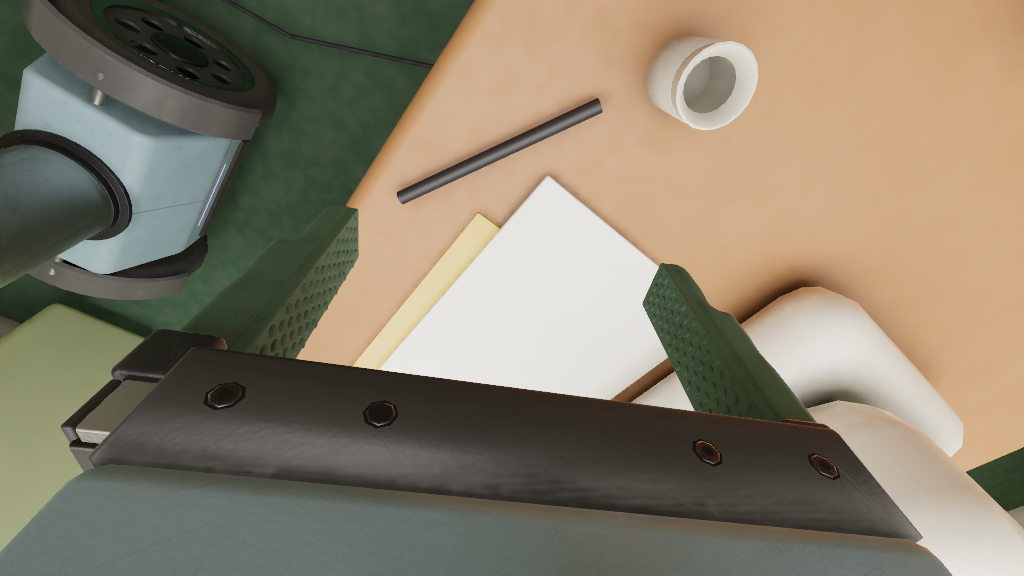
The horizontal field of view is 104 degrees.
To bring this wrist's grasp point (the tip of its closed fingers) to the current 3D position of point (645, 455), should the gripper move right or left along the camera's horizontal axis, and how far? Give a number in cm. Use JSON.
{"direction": "right", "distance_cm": 2.0}

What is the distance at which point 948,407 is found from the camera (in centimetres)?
45.5

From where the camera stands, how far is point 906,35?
302 millimetres

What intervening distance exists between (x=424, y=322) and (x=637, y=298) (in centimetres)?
22.4

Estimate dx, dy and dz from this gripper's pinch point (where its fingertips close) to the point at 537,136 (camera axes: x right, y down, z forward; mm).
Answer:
(20, -109, 168)

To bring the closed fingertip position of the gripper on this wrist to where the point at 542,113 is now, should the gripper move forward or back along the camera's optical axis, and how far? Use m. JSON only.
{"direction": "forward", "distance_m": 0.170}

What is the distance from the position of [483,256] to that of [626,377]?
0.242 metres

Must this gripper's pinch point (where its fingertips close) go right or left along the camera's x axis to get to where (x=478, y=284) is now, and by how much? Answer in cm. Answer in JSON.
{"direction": "left", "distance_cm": 3.3}

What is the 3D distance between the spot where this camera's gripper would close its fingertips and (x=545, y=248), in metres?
0.234

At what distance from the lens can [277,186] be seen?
1.094 meters

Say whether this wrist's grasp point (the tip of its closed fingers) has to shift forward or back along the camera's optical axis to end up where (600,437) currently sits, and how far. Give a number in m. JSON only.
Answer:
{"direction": "back", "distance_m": 0.090}

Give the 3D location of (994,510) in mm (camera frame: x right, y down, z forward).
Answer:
(340, 157, 286)

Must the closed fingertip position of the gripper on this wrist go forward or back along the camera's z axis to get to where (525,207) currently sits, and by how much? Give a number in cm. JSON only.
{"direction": "forward", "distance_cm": 20.5}

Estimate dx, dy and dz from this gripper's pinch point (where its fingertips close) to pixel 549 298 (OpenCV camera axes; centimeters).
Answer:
(3.9, 2.1, 26.5)

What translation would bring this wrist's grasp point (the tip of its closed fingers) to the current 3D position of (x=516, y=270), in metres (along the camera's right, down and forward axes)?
(0.005, -0.006, 0.243)

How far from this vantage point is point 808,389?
1.274ft

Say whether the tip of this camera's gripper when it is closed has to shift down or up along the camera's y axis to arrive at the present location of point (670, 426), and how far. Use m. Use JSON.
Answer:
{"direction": "down", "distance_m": 0.033}

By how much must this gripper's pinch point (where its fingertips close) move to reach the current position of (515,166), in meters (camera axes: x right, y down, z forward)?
(0.003, -0.093, 0.193)

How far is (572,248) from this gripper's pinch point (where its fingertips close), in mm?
241

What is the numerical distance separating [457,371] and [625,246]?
23.4cm
